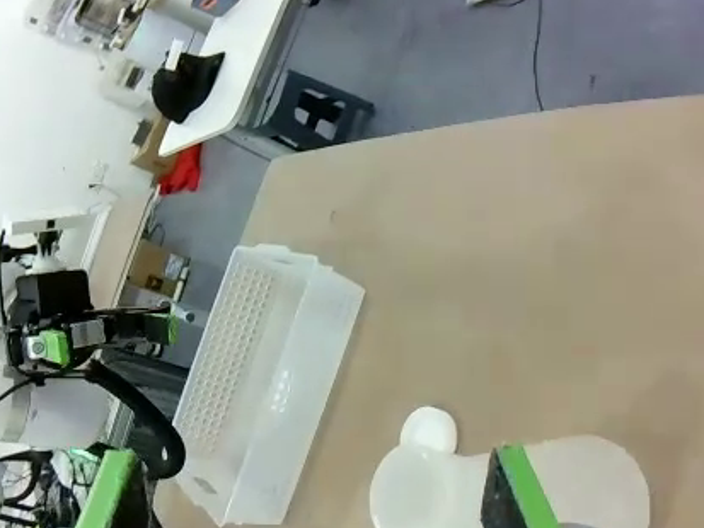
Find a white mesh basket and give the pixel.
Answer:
(265, 380)

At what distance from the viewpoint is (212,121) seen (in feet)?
4.196

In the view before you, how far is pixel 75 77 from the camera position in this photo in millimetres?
3689

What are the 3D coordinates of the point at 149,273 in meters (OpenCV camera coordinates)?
(-1.202, 0.051, 3.539)

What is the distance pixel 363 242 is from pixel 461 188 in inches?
5.49

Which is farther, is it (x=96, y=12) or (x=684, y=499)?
(x=96, y=12)

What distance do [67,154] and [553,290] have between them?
4029 millimetres

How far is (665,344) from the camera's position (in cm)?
36.1

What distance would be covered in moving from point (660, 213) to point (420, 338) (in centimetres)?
24.0

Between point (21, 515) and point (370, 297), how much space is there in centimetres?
212.5

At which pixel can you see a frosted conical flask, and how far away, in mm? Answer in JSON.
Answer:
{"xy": [590, 489], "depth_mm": 313}

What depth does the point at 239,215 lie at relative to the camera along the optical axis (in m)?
3.446

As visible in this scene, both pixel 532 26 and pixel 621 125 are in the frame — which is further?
pixel 532 26

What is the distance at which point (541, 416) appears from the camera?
16.51 inches

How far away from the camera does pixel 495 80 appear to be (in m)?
1.938

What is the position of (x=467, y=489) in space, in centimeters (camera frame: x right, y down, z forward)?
(5.3, 9.9, 25.9)

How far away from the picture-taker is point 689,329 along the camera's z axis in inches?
13.78

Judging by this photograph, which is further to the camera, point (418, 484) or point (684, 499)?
point (684, 499)

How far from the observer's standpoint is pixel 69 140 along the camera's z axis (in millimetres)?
3795
